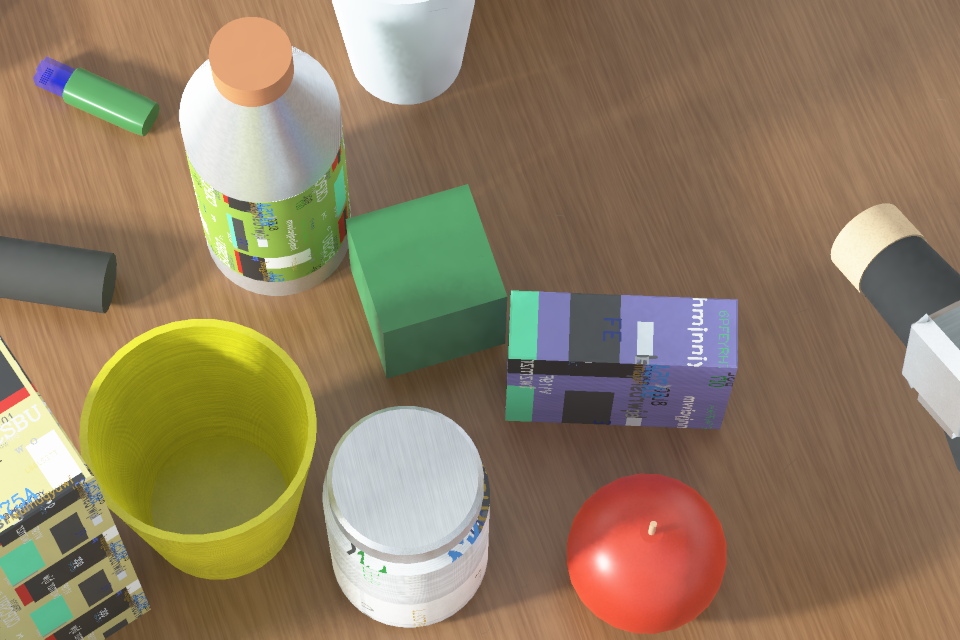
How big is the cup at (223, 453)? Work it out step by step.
Actual size ≈ 9.0 cm
Endpoints: (114, 355), (294, 517)
Size in the image = √((294 - 114)² + (517 - 355)²) = 242 px
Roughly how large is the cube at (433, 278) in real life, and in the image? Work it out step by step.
Actual size ≈ 5.7 cm
Endpoints: (361, 300), (494, 260)
Size in the image = √((494 - 361)² + (300 - 260)²) = 139 px
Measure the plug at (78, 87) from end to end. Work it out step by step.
Actual size ≈ 5.5 cm
Endpoints: (37, 69), (154, 121)
Size in the image = √((154 - 37)² + (121 - 69)²) = 128 px
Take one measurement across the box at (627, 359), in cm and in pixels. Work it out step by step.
Actual size ≈ 8.7 cm
Endpoints: (508, 355), (737, 364)
Size in the image = √((737 - 508)² + (364 - 355)²) = 229 px
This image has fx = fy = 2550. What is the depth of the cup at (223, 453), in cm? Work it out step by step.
Distance = focal length × actual size / size in the image = 2550 × 9.0 / 242 = 94.8 cm
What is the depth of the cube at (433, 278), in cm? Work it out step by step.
Distance = focal length × actual size / size in the image = 2550 × 5.7 / 139 = 104.6 cm
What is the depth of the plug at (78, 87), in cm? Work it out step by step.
Distance = focal length × actual size / size in the image = 2550 × 5.5 / 128 = 109.6 cm
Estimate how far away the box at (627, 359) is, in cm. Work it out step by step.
Distance = focal length × actual size / size in the image = 2550 × 8.7 / 229 = 96.9 cm
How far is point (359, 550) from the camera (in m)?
0.925
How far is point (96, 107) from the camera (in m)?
1.070
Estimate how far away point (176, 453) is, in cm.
101.9
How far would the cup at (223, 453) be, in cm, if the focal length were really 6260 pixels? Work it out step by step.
Distance = focal length × actual size / size in the image = 6260 × 9.0 / 242 = 232.8 cm
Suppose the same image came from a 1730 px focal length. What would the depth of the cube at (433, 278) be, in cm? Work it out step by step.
Distance = focal length × actual size / size in the image = 1730 × 5.7 / 139 = 70.9 cm
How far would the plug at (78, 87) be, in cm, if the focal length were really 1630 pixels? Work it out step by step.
Distance = focal length × actual size / size in the image = 1630 × 5.5 / 128 = 70.0 cm
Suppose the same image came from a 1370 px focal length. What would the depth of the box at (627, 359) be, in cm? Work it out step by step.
Distance = focal length × actual size / size in the image = 1370 × 8.7 / 229 = 52.0 cm
